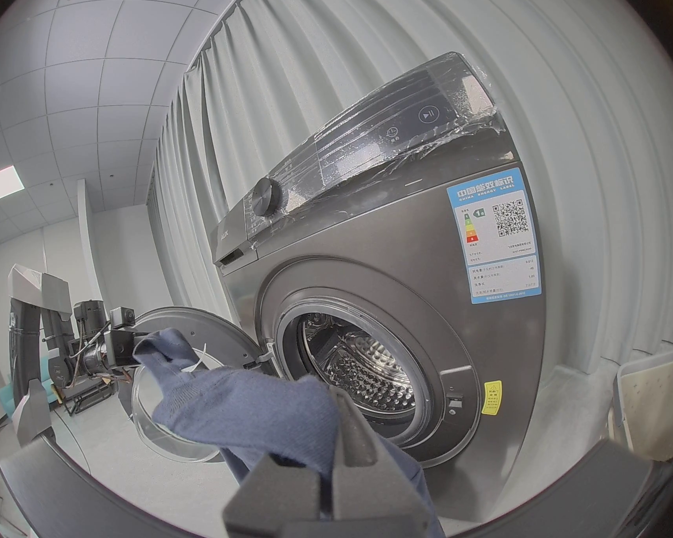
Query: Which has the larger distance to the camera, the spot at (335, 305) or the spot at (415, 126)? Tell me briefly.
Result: It would be the spot at (335, 305).
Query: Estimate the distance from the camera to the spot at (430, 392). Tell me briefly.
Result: 229 millimeters or so.
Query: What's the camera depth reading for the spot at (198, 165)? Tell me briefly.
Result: Around 1265 millimeters.
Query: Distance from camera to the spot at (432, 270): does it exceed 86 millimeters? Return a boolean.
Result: True
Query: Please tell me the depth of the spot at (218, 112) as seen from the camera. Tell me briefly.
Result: It's roughly 1115 millimeters from the lens.
